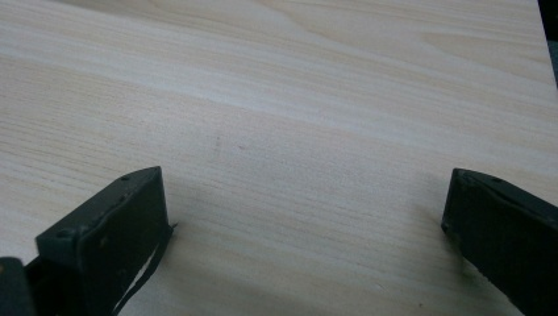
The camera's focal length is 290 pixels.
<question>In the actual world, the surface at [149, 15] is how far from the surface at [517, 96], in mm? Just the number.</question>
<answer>180</answer>
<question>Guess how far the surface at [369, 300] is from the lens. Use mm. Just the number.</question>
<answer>89</answer>
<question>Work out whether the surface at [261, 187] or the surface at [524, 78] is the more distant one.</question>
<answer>surface at [524, 78]</answer>
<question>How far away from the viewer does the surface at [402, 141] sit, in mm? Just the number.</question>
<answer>114</answer>
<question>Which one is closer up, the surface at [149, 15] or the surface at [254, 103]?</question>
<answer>surface at [254, 103]</answer>
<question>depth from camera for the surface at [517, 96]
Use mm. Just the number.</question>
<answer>124</answer>
